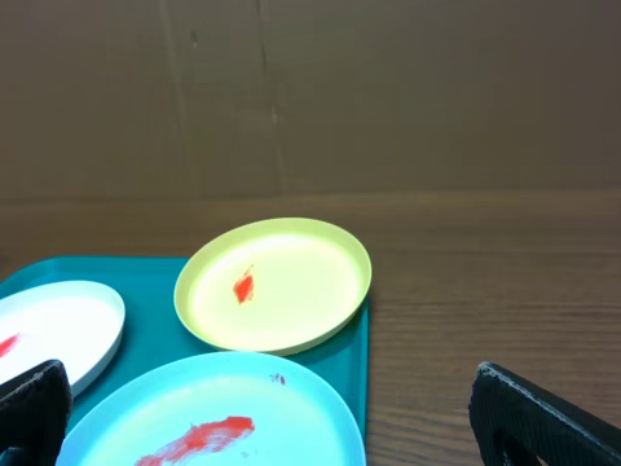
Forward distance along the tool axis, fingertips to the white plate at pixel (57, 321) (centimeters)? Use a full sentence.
The fingertips would draw even with the white plate at pixel (57, 321) after a forward move of 27.2 centimeters.
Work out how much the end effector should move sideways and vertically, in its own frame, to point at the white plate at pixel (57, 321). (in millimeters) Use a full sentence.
Aligning the claw with the white plate at pixel (57, 321) in the gripper's frame takes 214 millimeters to the left and 187 millimeters down.
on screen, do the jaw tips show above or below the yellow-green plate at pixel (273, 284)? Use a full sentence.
In the image, the jaw tips are below the yellow-green plate at pixel (273, 284).
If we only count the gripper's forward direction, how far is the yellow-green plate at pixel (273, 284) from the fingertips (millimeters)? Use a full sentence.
In the pointing direction, the distance still to close between the jaws and the yellow-green plate at pixel (273, 284) is 283 millimeters.
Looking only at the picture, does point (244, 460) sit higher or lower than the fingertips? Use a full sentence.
Point (244, 460) is lower in the picture.
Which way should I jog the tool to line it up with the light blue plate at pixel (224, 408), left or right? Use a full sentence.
For alignment with the light blue plate at pixel (224, 408), the direction of travel is left.
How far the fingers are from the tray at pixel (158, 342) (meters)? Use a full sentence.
The tray at pixel (158, 342) is located 0.302 meters from the end effector's fingertips.
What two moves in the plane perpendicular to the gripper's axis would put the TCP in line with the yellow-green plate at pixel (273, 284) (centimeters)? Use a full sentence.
To center the yellow-green plate at pixel (273, 284) on the tool axis, the gripper moves 0.4 centimeters to the right and 14.8 centimeters down.
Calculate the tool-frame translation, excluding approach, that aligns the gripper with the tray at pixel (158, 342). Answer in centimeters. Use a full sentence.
The alignment correction needed for the tray at pixel (158, 342) in the end effector's frame is 9.9 centimeters to the left and 17.4 centimeters down.
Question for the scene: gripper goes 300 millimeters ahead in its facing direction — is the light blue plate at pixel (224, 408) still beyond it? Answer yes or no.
no
